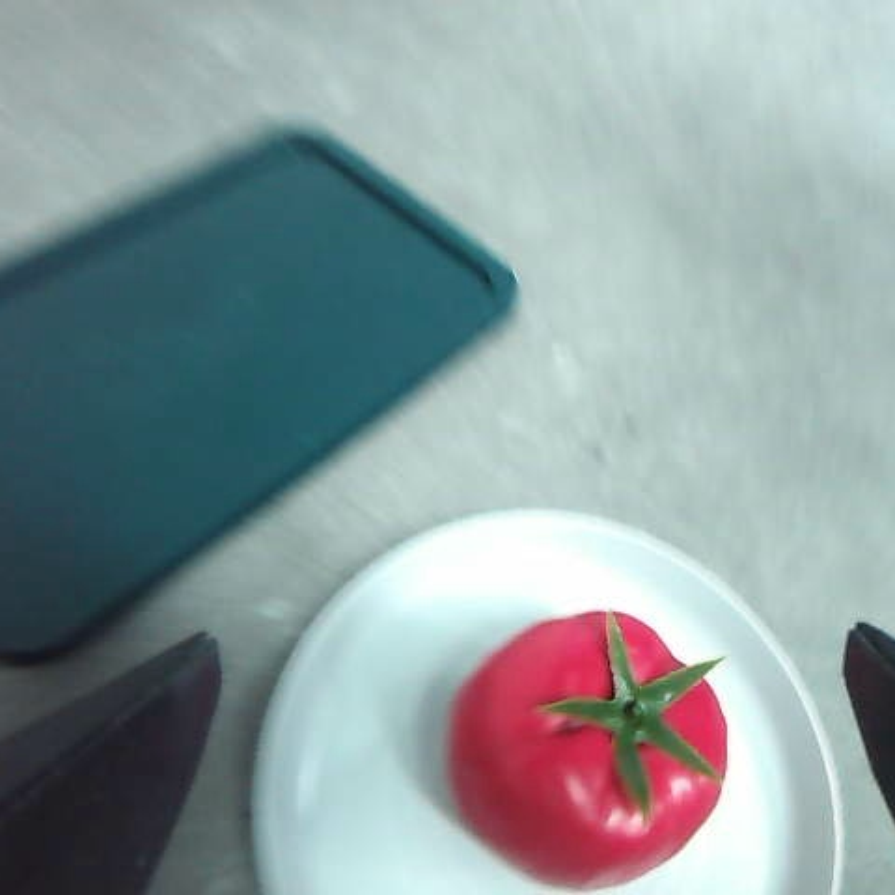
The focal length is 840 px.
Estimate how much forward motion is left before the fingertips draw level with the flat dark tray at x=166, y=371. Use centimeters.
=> about 23.3 centimeters
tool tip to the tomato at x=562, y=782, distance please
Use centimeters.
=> about 11.9 centimeters
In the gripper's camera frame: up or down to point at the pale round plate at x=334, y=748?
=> down
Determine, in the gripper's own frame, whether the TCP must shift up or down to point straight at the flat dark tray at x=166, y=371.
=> down
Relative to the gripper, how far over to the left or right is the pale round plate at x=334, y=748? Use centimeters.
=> 6.6 centimeters to the left
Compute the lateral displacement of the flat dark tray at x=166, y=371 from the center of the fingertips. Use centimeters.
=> 15.3 centimeters to the left
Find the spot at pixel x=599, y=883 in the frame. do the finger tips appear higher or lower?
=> higher
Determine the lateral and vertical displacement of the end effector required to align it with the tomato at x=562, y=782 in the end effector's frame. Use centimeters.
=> 0.6 centimeters to the right / 9.1 centimeters down
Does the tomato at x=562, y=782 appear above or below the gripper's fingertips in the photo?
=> below
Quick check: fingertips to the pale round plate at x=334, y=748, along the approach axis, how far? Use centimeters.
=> about 11.9 centimeters
